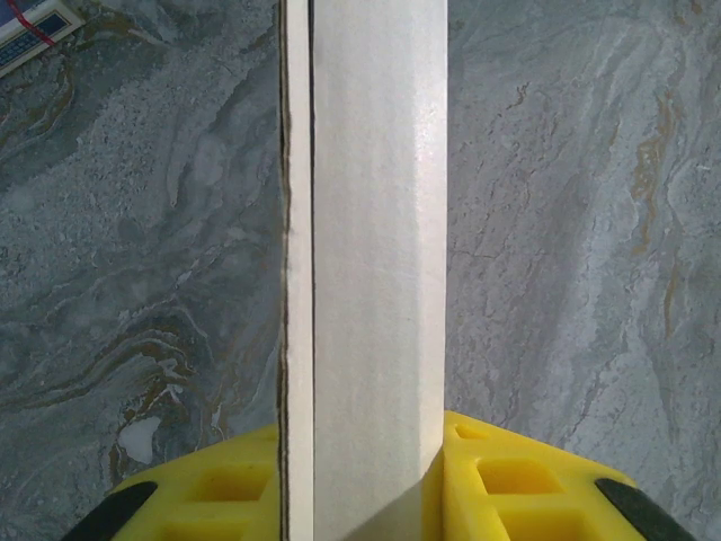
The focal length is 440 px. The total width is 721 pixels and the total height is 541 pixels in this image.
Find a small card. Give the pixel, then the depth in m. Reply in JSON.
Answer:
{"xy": [25, 33], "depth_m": 0.200}

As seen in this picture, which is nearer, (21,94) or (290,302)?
(290,302)

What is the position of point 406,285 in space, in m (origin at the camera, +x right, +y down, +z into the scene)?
(0.006, 0.002, 0.070)

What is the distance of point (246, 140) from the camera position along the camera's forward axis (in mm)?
209

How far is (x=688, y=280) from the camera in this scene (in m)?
0.200

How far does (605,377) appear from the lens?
0.653 ft

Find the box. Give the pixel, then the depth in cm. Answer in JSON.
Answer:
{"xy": [377, 225], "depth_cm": 6.9}

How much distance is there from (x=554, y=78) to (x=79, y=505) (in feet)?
0.977

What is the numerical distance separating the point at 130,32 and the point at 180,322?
14.4 cm

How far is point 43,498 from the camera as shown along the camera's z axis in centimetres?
20.2

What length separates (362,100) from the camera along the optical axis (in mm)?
69

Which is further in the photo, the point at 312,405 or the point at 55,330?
the point at 55,330

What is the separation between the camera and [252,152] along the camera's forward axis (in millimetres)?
209

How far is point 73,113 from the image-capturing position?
0.212 meters

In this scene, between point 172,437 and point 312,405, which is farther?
point 172,437

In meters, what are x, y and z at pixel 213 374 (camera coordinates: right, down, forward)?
(-0.070, 0.048, 0.203)

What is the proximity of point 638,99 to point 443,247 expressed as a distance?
191 mm

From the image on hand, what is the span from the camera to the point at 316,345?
0.069 meters

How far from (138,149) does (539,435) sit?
9.05 inches
